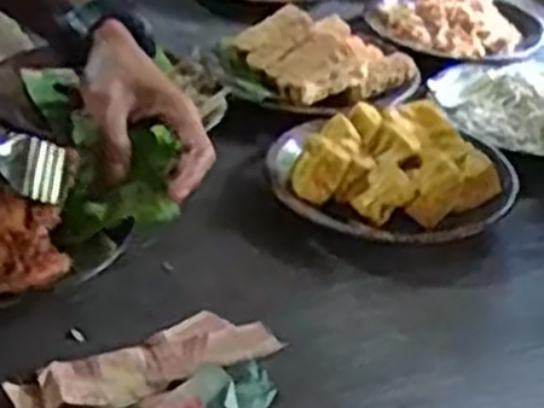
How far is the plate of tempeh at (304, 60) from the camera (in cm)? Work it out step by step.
Edges: (220, 44), (415, 86)
Real size ≈ 17.8 cm
Size in pixels = √((415 - 220)² + (86 - 44)²) = 199 px
Focal length ≈ 970 px
Depth = focal length · real size / size in pixels = 970 · 17.8 / 199 = 86.8 cm
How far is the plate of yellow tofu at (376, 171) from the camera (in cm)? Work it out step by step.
Edges: (268, 177), (513, 169)
Real size ≈ 18.7 cm
Size in pixels = √((513 - 268)² + (177 - 169)²) = 245 px
Depth = focal length · real size / size in pixels = 970 · 18.7 / 245 = 74.0 cm
